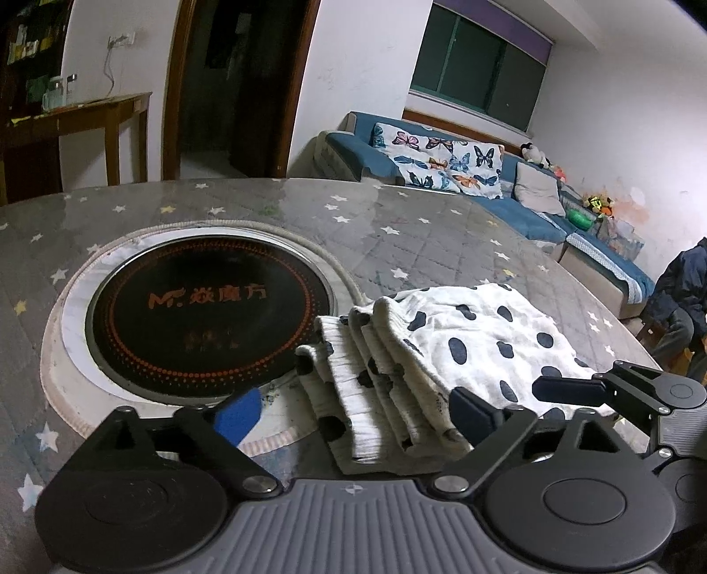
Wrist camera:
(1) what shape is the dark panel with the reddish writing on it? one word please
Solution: round
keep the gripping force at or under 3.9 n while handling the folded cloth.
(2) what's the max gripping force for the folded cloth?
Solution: 3.9 n
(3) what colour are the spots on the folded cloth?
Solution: the spots on the folded cloth are black.
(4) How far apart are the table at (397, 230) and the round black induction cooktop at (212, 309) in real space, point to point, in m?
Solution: about 0.30 m
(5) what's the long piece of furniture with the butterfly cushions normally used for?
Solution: sitting or lounging on
